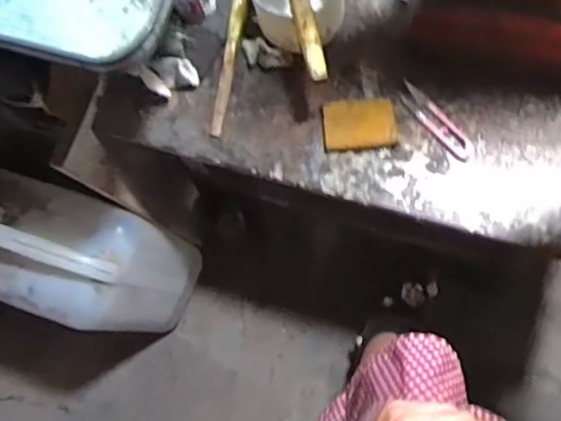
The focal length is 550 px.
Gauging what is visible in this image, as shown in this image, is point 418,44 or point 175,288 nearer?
point 418,44

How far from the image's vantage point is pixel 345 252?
888mm

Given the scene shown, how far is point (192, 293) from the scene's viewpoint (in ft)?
3.02

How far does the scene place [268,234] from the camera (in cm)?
88.2

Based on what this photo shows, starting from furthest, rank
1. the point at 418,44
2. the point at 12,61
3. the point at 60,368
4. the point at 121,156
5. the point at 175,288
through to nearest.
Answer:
the point at 60,368
the point at 175,288
the point at 12,61
the point at 121,156
the point at 418,44

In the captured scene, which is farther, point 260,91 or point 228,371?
point 228,371

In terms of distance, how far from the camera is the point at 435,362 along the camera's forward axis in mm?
434

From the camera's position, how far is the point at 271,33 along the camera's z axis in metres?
0.57

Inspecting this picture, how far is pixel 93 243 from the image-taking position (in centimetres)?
67.1

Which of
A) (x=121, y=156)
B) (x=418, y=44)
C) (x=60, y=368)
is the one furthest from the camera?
(x=60, y=368)

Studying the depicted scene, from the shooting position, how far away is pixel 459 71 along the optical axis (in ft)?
1.79

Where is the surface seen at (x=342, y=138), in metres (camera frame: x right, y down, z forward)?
(0.064, -0.072, 0.551)

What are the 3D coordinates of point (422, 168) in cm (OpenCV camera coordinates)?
(14.2, -4.2, 53.6)

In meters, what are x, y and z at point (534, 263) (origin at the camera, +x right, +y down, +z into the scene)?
(0.410, 0.085, 0.839)

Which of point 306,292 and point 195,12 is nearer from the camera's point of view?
point 195,12

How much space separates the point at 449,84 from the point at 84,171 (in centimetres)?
39.8

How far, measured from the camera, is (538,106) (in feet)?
1.74

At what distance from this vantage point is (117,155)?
2.099ft

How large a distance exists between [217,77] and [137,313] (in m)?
0.36

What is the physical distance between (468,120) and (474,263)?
0.39 metres

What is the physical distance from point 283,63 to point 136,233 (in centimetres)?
28.5

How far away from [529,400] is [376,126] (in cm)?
55.8

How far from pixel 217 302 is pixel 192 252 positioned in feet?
0.34
